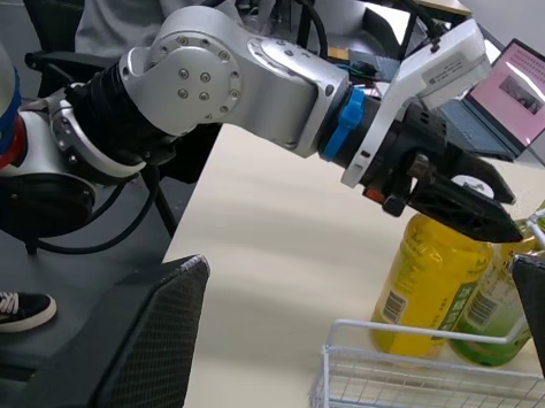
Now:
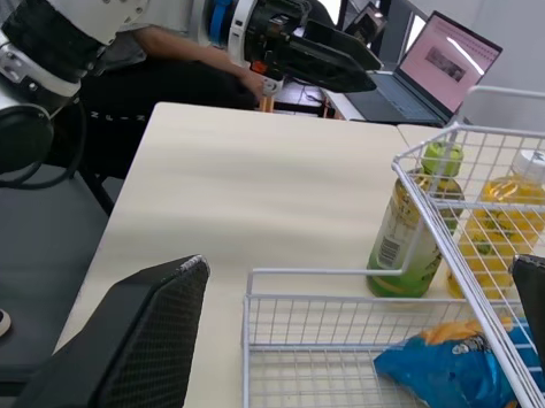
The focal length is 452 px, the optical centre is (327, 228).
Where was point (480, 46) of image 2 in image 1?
out of view
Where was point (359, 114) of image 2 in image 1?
hidden
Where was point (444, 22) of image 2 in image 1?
[524, 51]
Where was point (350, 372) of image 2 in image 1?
out of view
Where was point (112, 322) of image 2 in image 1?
on the gripper
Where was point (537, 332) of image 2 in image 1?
on the gripper
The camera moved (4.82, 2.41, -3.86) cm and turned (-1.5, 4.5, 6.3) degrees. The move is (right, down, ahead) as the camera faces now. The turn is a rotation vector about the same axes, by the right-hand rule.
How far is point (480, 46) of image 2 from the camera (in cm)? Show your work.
Same point in image 1: out of view, so can't triangulate
Depth: about 108.9 cm
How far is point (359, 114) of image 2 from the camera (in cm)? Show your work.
Same point in image 1: hidden, so can't triangulate
Depth: about 108.1 cm
